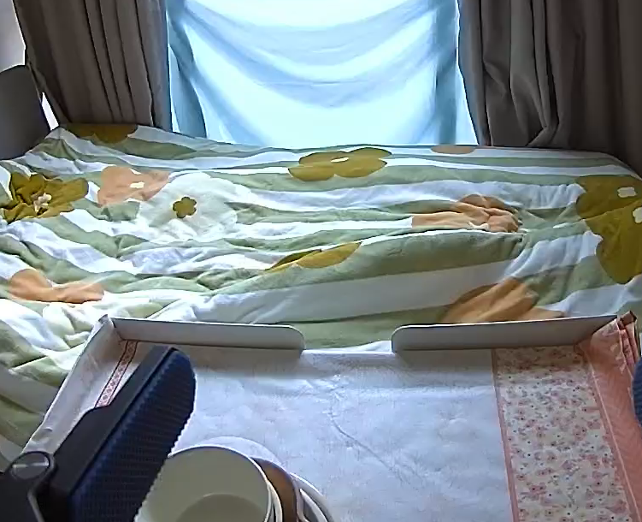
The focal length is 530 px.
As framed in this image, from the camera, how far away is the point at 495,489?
43.3cm

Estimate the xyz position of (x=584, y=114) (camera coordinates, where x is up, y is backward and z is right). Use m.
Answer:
(0.430, -1.374, 0.776)

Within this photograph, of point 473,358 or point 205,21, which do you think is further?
point 205,21

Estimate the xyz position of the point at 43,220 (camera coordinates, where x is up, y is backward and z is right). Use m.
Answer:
(0.084, -1.222, -0.725)

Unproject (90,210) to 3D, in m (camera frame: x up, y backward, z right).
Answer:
(0.120, -1.331, -0.634)

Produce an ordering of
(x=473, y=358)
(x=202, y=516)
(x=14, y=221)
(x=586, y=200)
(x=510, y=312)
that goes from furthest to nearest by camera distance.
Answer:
(x=14, y=221), (x=586, y=200), (x=510, y=312), (x=473, y=358), (x=202, y=516)

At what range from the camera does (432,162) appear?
1325 mm

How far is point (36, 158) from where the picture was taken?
148.0 cm

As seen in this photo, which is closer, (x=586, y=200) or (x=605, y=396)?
(x=605, y=396)

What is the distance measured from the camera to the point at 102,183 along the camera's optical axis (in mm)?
1433

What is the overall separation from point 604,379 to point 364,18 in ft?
4.59

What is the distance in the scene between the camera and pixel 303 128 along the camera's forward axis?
1.75 m

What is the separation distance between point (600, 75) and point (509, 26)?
307mm

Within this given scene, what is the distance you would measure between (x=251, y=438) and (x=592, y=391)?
366mm

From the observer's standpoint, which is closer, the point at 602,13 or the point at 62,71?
the point at 602,13

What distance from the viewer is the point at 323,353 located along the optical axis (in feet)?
1.99

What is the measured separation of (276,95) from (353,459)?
4.775ft

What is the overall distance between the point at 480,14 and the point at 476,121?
354 millimetres

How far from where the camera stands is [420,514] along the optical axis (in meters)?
0.43

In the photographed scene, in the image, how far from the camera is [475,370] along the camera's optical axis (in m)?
0.56

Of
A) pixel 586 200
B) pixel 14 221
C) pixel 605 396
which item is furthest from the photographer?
pixel 14 221

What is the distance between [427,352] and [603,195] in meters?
0.79

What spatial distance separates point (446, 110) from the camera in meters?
1.67
